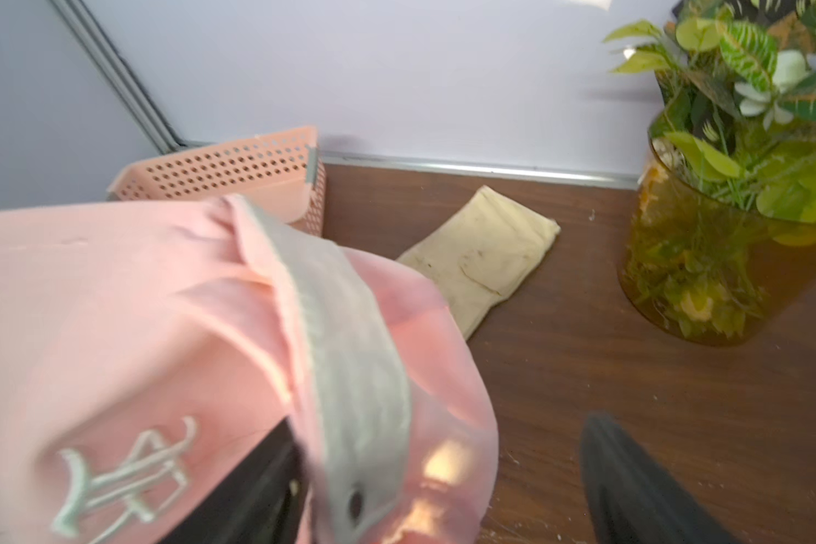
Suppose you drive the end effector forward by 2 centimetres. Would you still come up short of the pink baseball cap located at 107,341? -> yes
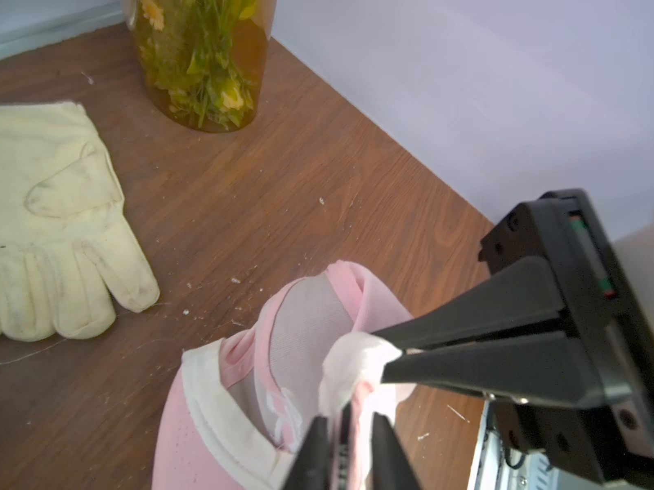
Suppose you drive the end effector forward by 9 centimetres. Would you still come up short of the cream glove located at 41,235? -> yes
